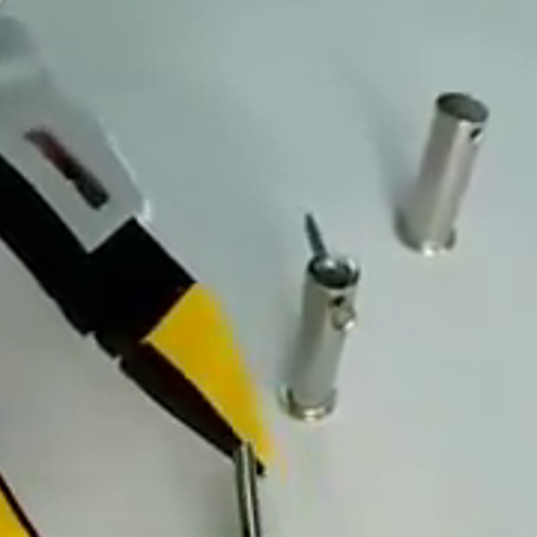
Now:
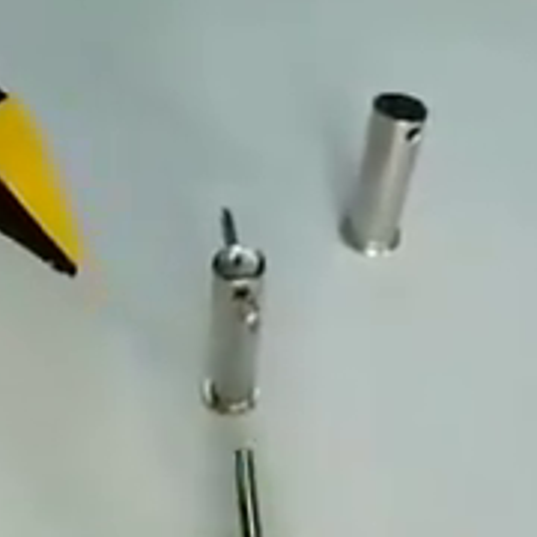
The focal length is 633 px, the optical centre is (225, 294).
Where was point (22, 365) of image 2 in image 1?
[89, 376]
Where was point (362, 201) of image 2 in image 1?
[419, 200]
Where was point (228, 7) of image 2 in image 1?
[257, 5]
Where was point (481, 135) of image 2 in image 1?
[520, 131]
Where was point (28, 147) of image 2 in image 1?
moved
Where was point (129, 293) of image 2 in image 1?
hidden
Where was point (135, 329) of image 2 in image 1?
hidden
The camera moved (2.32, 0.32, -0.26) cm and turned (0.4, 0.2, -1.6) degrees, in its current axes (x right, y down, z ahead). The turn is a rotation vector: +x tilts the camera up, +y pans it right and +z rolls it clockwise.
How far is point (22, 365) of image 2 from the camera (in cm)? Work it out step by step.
Match in image 1: (89, 376)
Lens distortion: too large to triangulate
Depth ≈ 21.2 cm
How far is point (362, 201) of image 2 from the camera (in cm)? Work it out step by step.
Match in image 1: (419, 200)
Lens distortion: too large to triangulate
Depth ≈ 23.7 cm
